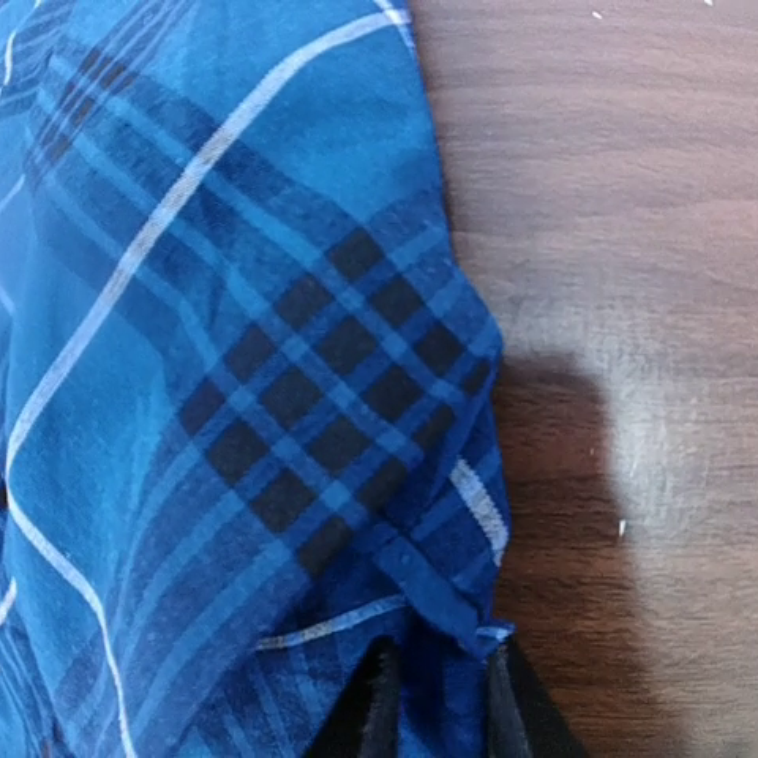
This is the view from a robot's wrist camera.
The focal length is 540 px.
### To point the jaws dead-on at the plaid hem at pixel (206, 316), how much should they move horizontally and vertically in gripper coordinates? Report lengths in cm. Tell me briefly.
Go 4.3 cm to the left and 6.0 cm up.

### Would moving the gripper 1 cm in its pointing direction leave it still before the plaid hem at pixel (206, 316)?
Yes

